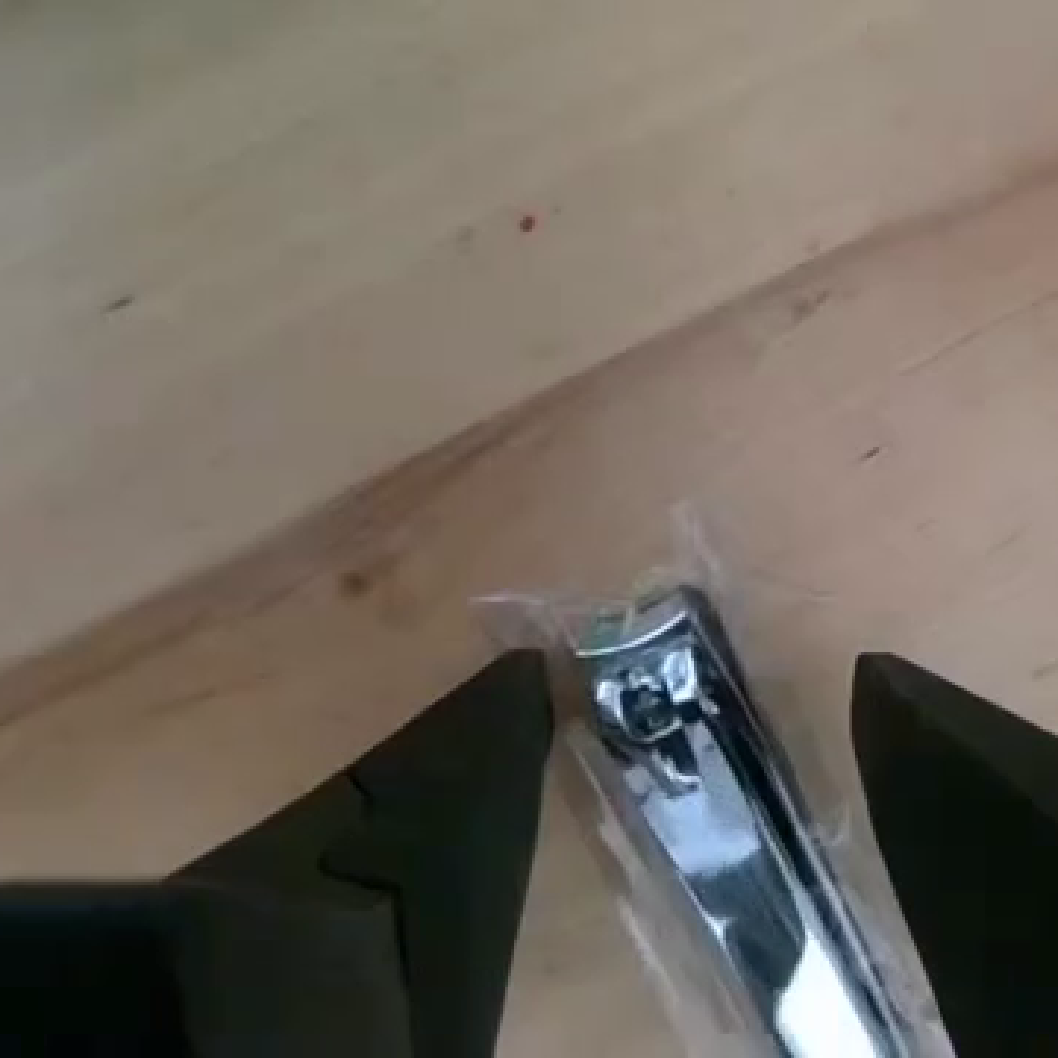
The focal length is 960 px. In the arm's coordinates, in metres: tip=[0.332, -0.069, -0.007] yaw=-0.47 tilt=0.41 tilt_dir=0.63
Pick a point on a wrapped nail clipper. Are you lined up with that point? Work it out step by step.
Wrapped nail clipper: pixel (695, 794)
Spot straight below the gripper: (704, 704)
Offset right in the picture ≈ -0.002 m
Offset up in the picture ≈ -0.010 m
Picture right, in the arm's axes = (cos(yaw), sin(yaw)) = (cos(-0.47), sin(-0.47)) = (0.892, -0.453)
Picture up, in the arm's axes = (-sin(yaw), cos(yaw)) = (0.453, 0.892)
Move = offset right × picture right + offset up × picture up = -0.002 × (0.892, -0.453) + (-0.010) × (0.453, 0.892) = (-0.006, -0.008) m
New position = tip + move = (0.332, -0.069) + (-0.006, -0.008) = (0.326, -0.077) m
Length of the move = √((-0.006)² + (-0.008)²) = 0.010 m
Lined up (within 0.02 m)? 0.010 < 0.02, so yes
